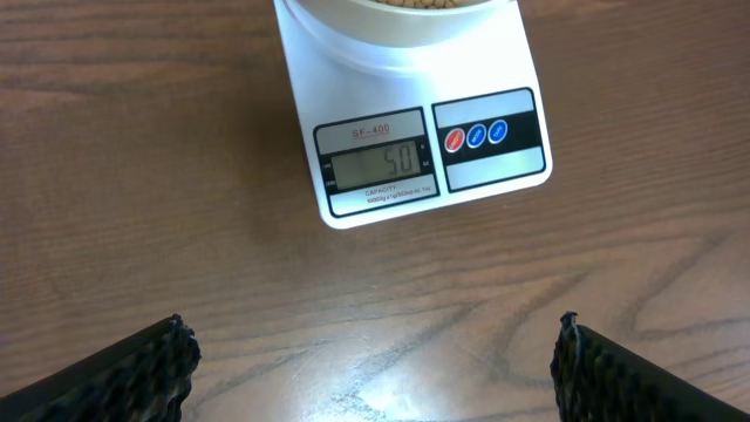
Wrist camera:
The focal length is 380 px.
sideways move to the scale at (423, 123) (metres; count right as positive) = +0.03
TCP centering move for the bowl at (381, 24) (metres; positive means right and down) = (+0.00, -0.07)
remaining stroke from the fingertips to the display (metres) = 0.15
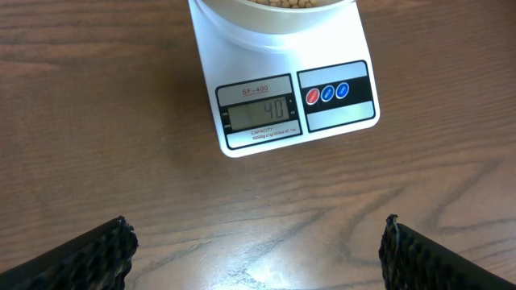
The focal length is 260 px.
sideways move to the scale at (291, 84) (metres; use signs: + is right) = +0.03
TCP centering move for the bowl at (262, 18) (metres; use signs: + is right and down) = (+0.00, -0.07)
remaining stroke from the fingertips to the display (metres) = 0.15
